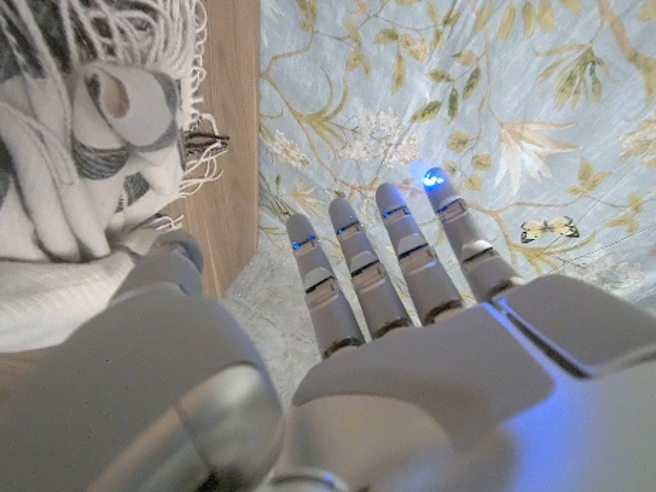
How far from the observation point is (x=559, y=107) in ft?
1.17

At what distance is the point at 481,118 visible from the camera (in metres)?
0.41

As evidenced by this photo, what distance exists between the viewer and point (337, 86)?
0.49 metres

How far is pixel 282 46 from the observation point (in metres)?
0.50

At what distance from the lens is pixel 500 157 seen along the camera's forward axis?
1.424 ft

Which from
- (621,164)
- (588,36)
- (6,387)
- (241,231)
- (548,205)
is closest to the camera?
(588,36)

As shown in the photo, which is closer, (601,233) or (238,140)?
(601,233)

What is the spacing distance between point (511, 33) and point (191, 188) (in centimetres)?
47.3

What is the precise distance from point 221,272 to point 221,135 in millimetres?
357

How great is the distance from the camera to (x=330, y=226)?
761 mm

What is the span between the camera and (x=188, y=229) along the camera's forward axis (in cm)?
57.4

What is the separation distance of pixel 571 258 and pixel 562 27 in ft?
1.07

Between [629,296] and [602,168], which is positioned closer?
[602,168]

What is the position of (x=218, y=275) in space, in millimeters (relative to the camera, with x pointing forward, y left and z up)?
(792, 255, -65)

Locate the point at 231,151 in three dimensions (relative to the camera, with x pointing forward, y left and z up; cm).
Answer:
(58.4, 16.4, 15.0)

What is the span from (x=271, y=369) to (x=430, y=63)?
2.350 feet

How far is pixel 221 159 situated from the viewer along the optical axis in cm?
56.5

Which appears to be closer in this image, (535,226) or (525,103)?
(525,103)

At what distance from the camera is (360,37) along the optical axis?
16.87 inches

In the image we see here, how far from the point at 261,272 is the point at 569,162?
77.9cm

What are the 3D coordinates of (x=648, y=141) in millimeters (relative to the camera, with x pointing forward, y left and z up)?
(330, -374, 113)

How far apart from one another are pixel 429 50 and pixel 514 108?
5.05 inches

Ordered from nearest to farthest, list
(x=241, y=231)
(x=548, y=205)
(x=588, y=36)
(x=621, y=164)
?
(x=588, y=36) < (x=621, y=164) < (x=548, y=205) < (x=241, y=231)
